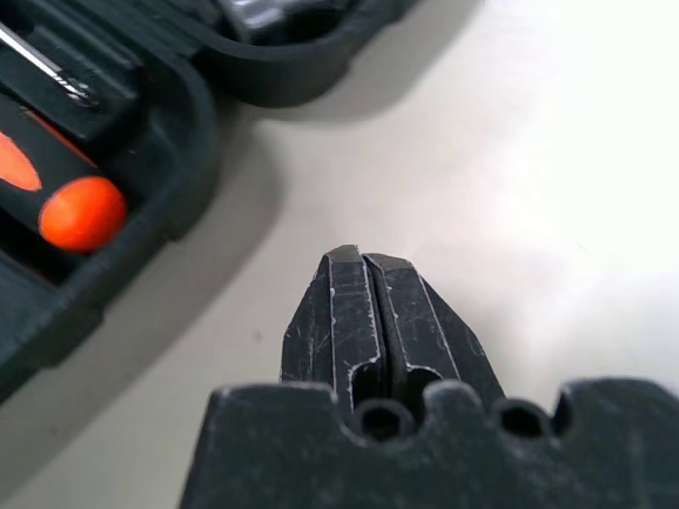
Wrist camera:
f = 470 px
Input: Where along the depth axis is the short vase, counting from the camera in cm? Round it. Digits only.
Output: Not visible
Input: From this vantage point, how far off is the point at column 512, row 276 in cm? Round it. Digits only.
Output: 13
